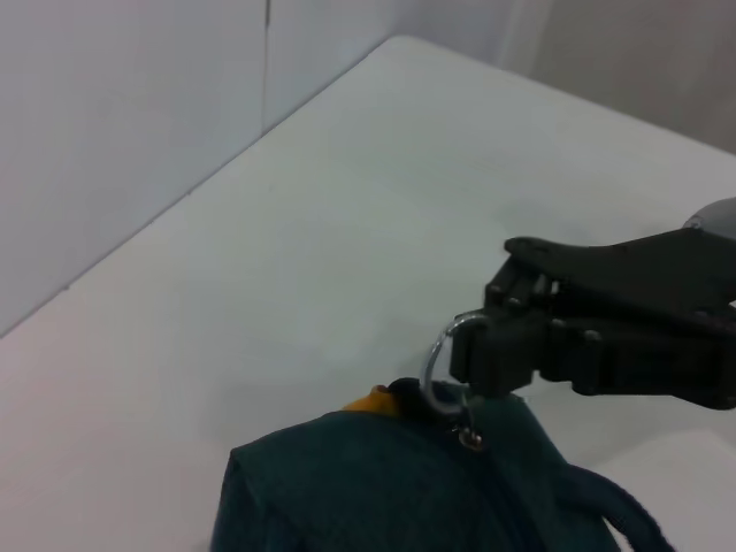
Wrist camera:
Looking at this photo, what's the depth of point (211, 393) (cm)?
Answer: approximately 44.2 centimetres
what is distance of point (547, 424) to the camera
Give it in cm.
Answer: approximately 45.8 centimetres
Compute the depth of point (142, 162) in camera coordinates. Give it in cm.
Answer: approximately 49.0 centimetres
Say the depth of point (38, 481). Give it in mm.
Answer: approximately 386 millimetres
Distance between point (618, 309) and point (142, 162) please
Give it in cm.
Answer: approximately 34.5 centimetres
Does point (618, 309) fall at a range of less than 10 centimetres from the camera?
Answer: no
